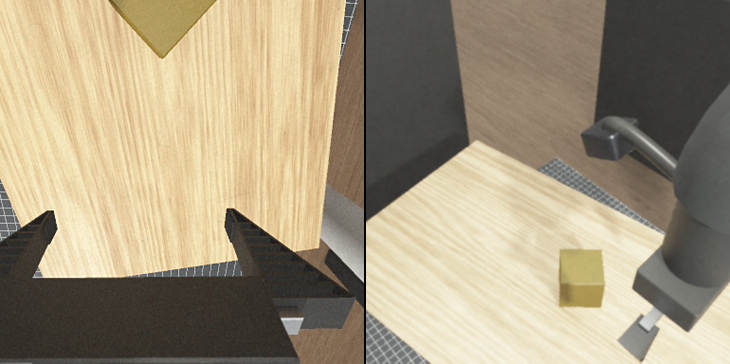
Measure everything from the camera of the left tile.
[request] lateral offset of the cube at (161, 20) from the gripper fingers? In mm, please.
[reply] 13mm right.
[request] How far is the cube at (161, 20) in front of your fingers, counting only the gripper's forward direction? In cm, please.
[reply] 6.6cm.
